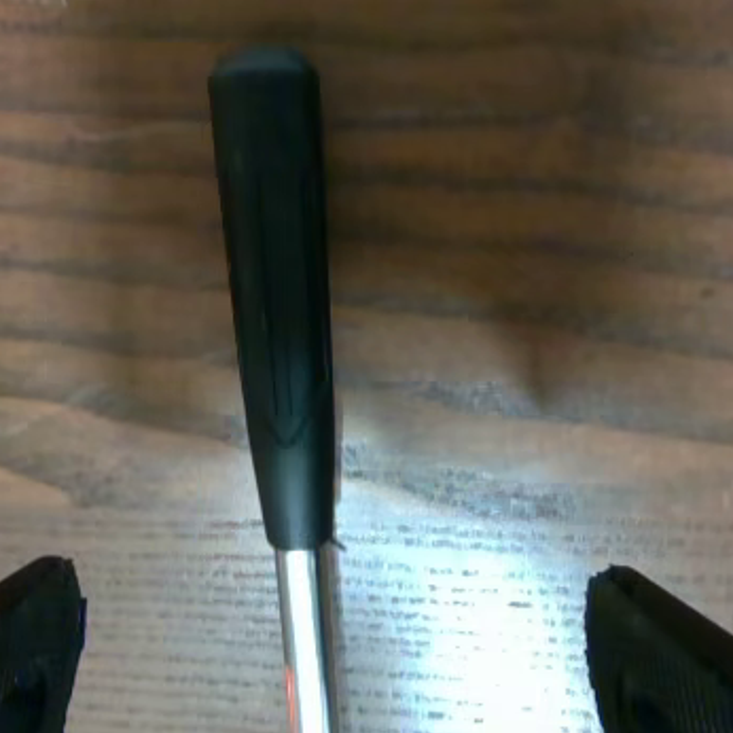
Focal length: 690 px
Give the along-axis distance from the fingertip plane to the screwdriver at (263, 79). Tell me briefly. Around 3.8 cm to go.
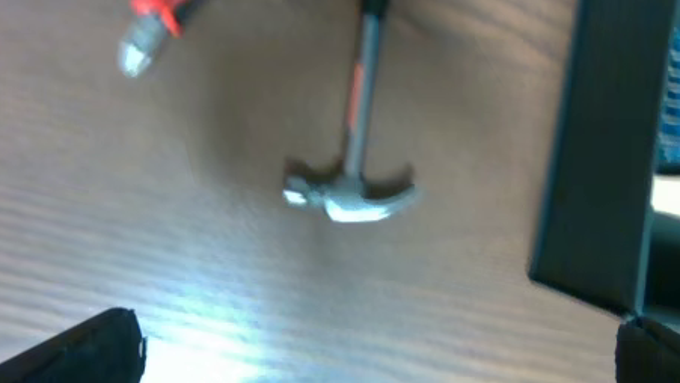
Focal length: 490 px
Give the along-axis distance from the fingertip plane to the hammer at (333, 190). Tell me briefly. Around 13.7 cm to go.
